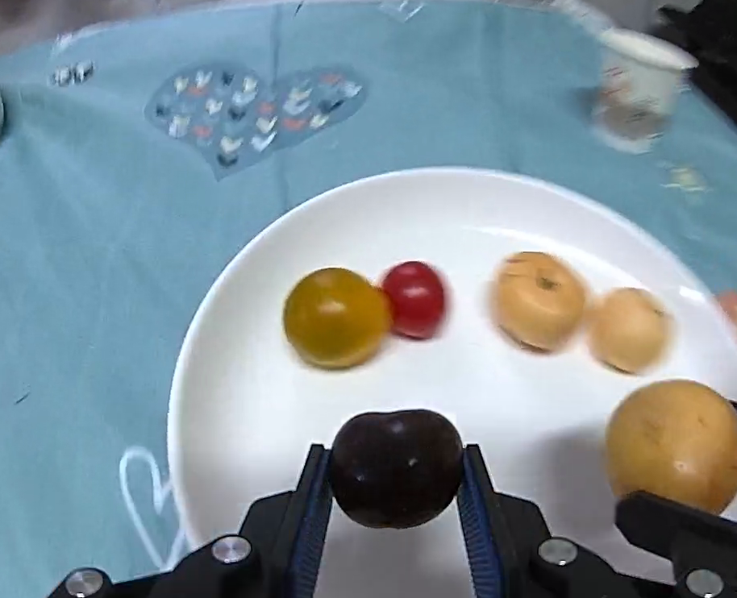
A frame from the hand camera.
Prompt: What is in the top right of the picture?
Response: It's a white cup with a printed pattern, possibly a paper one.

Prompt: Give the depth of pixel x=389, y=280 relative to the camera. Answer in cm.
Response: Around 20.5 centimeters.

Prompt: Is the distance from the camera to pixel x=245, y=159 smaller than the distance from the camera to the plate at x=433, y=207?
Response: No.

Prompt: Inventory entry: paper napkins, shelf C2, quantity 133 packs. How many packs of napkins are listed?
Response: 133 packs

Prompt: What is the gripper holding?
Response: A dark, round, shiny fruit or tomato

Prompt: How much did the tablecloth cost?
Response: The photo can't tell me what the tablecloth cost.

